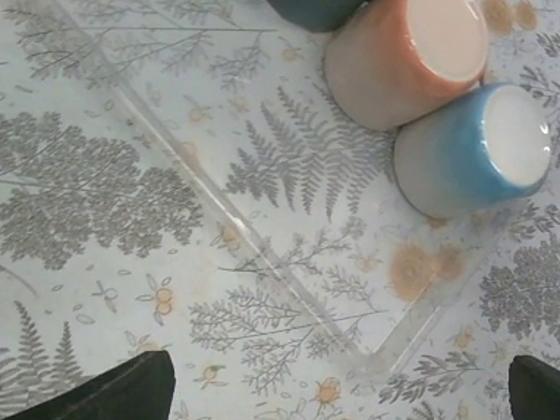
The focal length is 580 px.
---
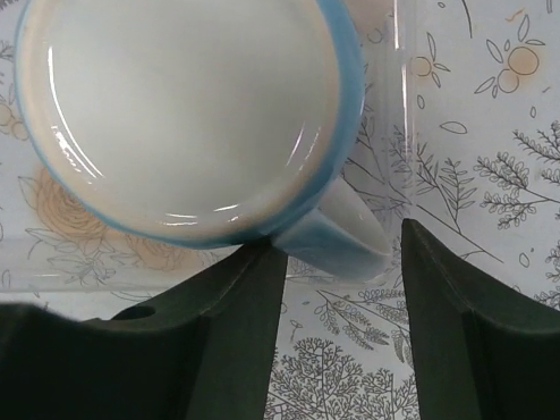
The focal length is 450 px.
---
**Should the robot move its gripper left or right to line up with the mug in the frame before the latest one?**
right

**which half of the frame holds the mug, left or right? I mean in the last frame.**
left

